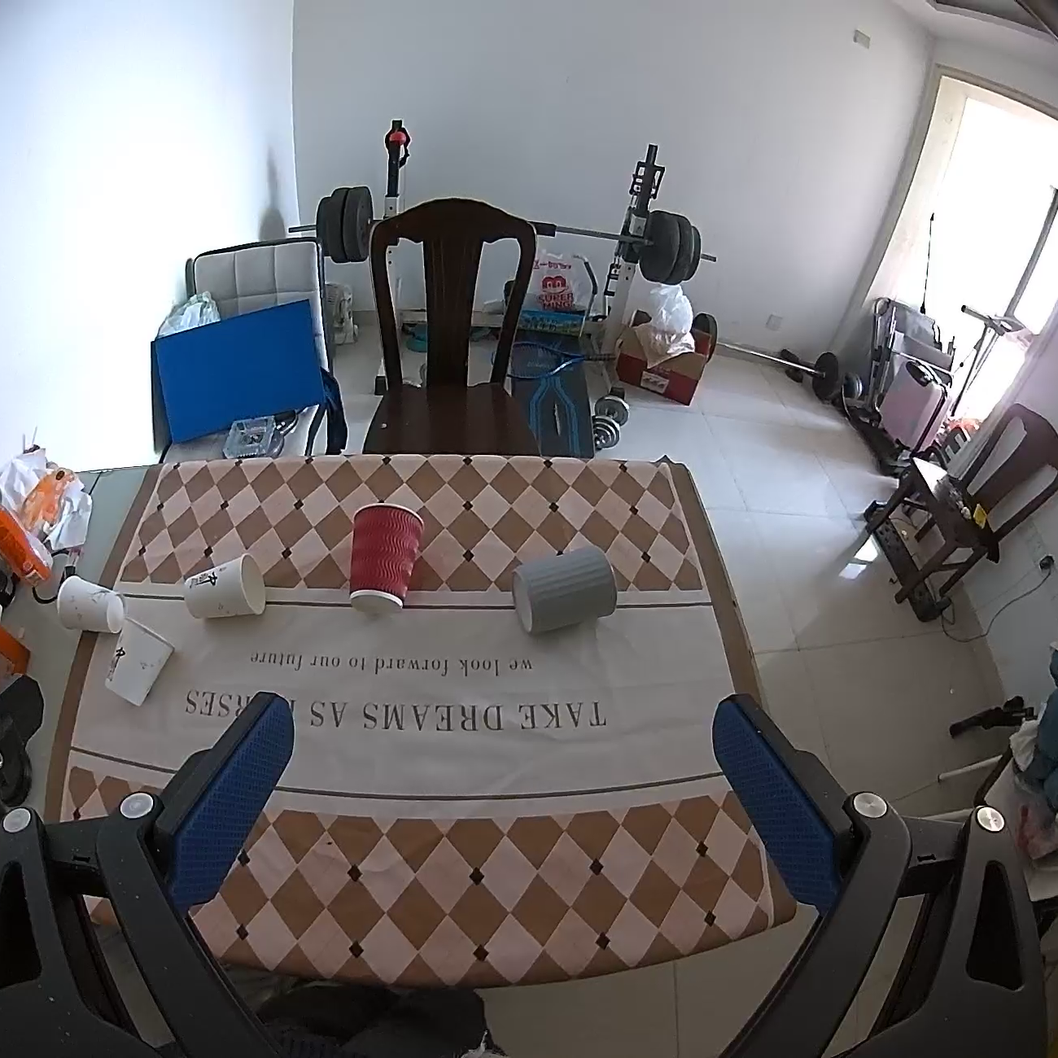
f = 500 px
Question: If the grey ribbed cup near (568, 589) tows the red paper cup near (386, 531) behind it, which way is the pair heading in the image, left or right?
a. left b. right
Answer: b

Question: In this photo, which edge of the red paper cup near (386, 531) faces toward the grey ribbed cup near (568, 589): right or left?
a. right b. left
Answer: a

